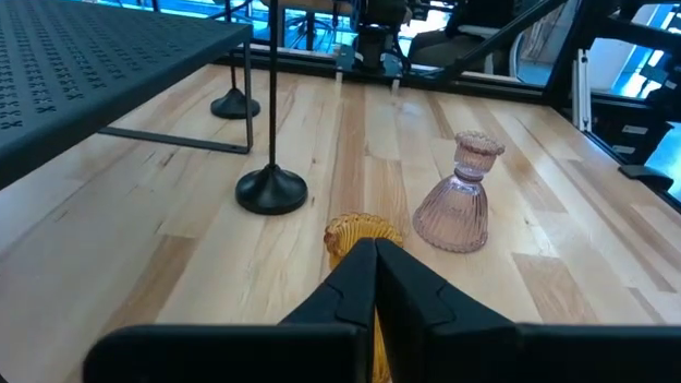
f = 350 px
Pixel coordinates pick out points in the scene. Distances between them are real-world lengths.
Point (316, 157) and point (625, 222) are 35.8 centimeters apart.
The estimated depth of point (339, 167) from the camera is 41.6 centimeters.
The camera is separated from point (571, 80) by 65.7 centimeters.
